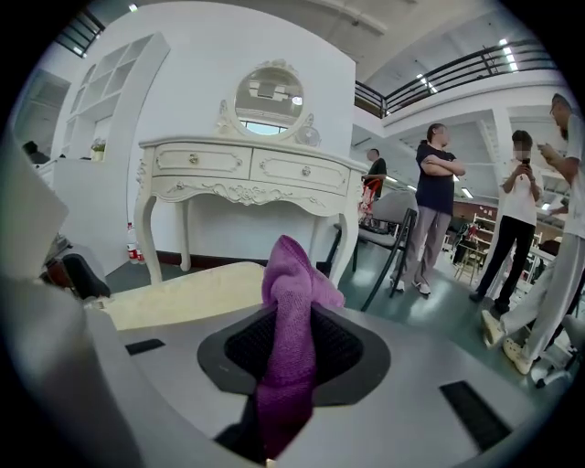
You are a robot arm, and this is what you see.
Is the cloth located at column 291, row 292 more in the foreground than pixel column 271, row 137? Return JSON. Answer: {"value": true}
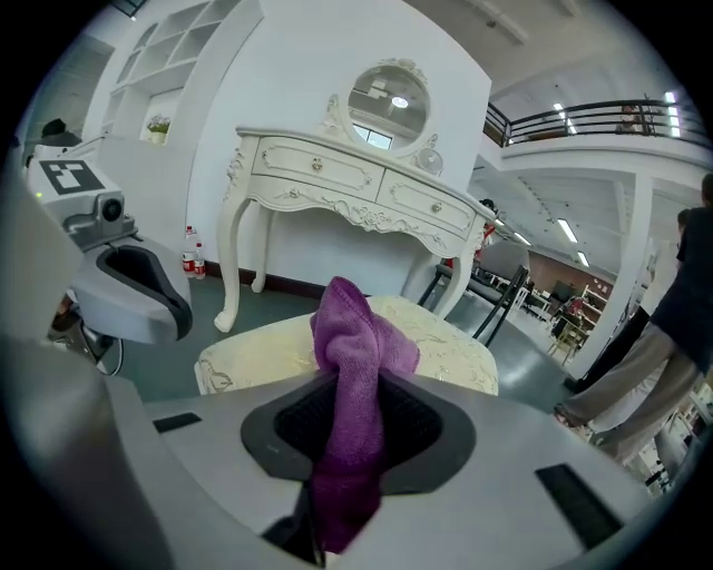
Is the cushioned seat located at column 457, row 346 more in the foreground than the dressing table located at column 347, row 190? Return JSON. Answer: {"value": true}
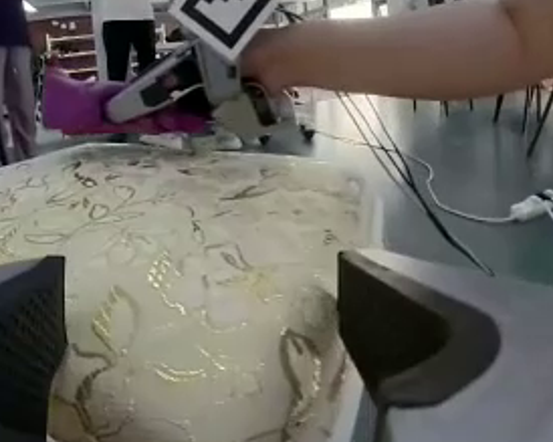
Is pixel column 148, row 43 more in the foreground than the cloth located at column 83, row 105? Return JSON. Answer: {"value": false}
